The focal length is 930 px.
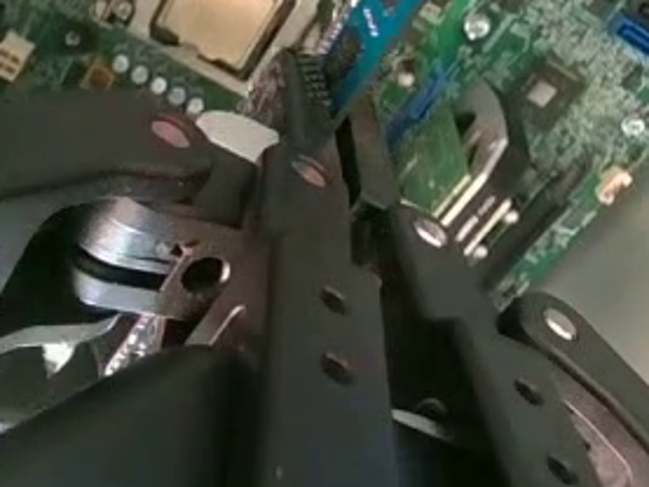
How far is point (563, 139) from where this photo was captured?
0.33m

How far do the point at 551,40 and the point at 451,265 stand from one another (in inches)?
8.12

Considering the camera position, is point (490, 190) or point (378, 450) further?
point (490, 190)

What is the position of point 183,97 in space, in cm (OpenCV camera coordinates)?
(-4.9, -5.1, 31.6)

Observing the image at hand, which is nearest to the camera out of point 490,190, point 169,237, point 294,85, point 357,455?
point 357,455

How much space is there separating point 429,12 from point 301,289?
227mm

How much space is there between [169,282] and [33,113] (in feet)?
0.09

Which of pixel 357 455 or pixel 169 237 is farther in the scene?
pixel 169 237

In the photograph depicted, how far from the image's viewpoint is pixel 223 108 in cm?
32.3

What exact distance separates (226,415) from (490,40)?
9.84 inches

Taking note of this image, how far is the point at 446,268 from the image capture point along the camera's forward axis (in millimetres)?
126

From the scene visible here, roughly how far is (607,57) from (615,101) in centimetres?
1.7

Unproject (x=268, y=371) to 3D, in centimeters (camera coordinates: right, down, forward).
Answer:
(-0.5, 1.1, 8.3)

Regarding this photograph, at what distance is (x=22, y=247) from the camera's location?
3.87 inches

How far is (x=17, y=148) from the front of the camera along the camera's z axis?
0.10 meters

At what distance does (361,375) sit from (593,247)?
10.87 inches

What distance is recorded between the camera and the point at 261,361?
86 mm

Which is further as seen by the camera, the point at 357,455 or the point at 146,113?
the point at 146,113

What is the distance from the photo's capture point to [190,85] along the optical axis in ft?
1.05

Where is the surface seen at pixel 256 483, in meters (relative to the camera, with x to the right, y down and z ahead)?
(-0.005, 0.018, 0.071)

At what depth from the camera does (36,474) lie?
0.07 meters

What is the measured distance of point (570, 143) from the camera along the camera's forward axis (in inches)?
13.12

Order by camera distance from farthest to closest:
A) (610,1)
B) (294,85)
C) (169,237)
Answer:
1. (610,1)
2. (294,85)
3. (169,237)
